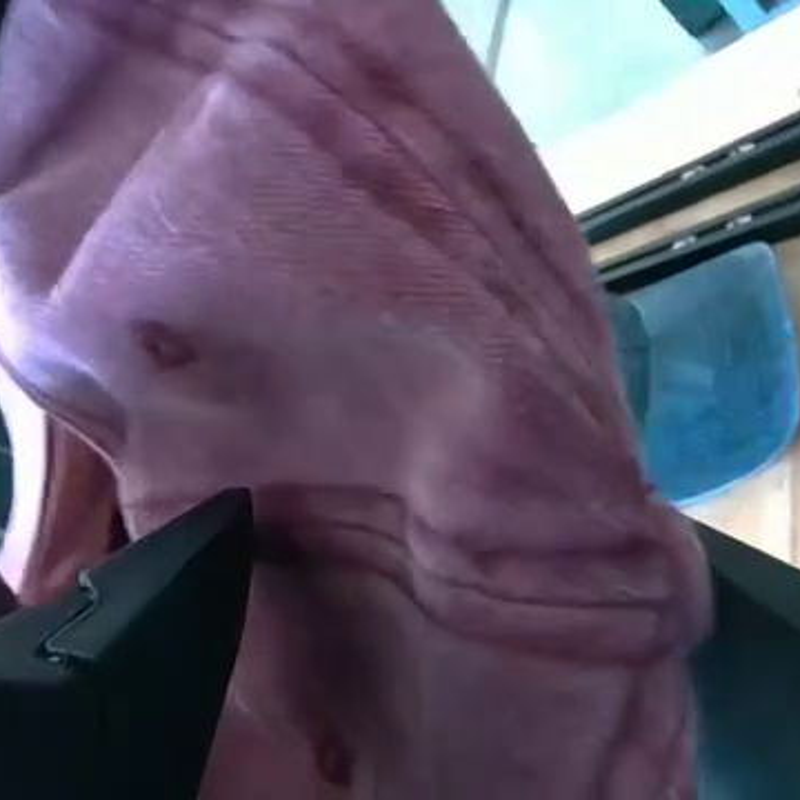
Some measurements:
Query: State the distance between the gripper fingertips and the blue hat. Report lengths in meters. Round it. Number only.
Result: 0.32
